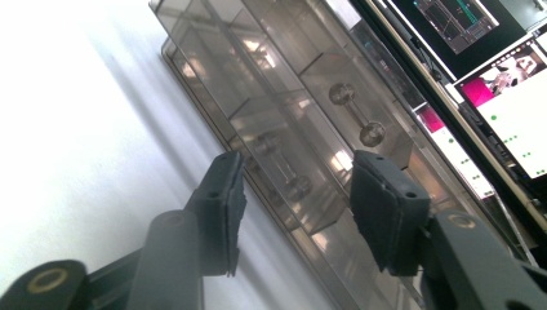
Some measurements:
The surface at <459, 14> is more remote from the camera than the surface at <426, 142> by 1313 millimetres.
The estimated depth of the surface at <102, 140> from the camera is 132 millimetres.
distance from the surface at <459, 14> to the surface at <426, 142> is roughly 1751 millimetres
Depth-wise, of the surface at <30, 151> and the surface at <275, 101>, the nearer is the surface at <30, 151>.
distance from the surface at <30, 151> to the surface at <275, 101> is roughly 114 millimetres
The 3D distance between the surface at <318, 100> and the surface at <280, 277> comes to 102 millimetres.
In this image, the depth of the surface at <280, 277> is roughly 161 millimetres.
